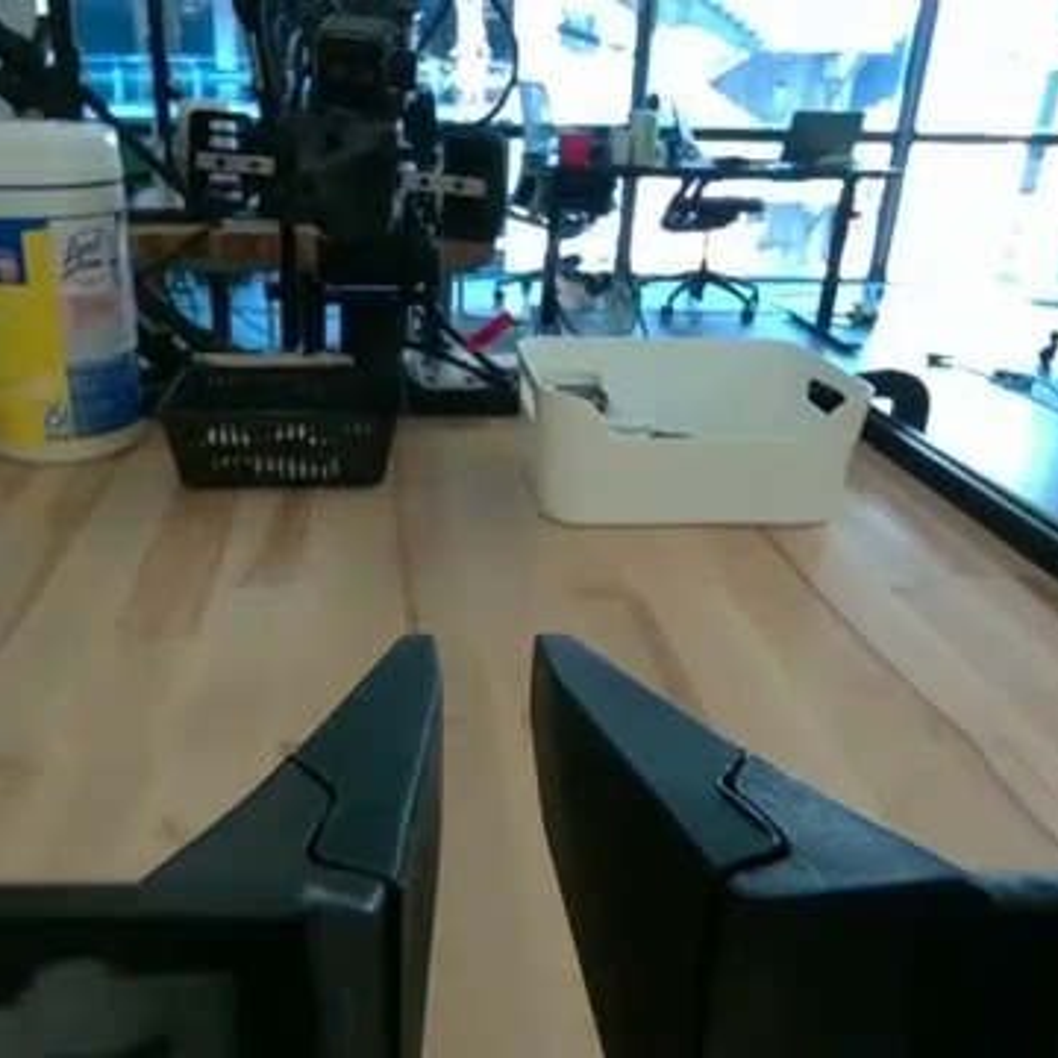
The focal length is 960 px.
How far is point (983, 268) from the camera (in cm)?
427.4
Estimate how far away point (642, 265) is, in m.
4.392
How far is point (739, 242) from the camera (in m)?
4.398
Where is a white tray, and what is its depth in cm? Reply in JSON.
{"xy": [709, 445], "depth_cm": 54.0}
